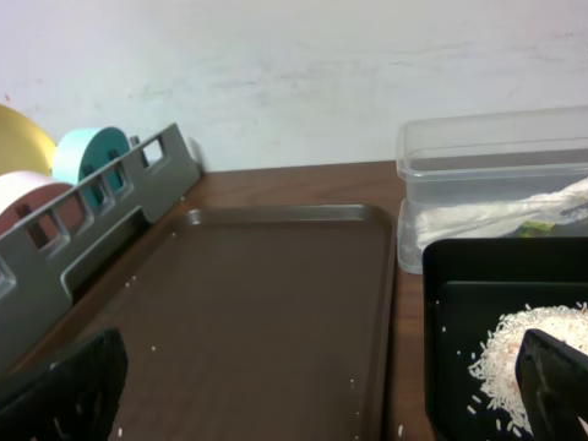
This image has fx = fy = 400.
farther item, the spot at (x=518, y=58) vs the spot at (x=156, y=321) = spot at (x=518, y=58)
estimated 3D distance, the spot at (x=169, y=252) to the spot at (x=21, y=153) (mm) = 261
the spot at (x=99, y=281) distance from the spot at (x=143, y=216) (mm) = 114
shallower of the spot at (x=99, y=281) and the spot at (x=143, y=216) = spot at (x=99, y=281)
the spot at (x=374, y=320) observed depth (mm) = 328
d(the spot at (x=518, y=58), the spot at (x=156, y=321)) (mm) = 522
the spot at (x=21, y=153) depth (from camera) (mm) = 549
